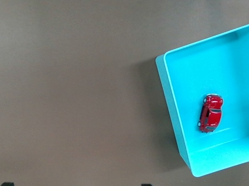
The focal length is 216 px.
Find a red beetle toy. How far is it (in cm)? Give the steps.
Position in the image: (209, 113)
Edges: (207, 132), (215, 95)
Size in pixels = sqrt((215 - 207)**2 + (132 - 95)**2) = 38 px
True size ~ 10.2 cm
Distance = focal length * true size / size in pixels = 216 * 10.2 / 38 = 58.0 cm
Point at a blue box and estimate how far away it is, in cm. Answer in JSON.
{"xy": [171, 107], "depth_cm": 53.0}
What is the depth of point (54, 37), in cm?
54.3
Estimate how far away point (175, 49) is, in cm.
49.9
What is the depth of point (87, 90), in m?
0.570
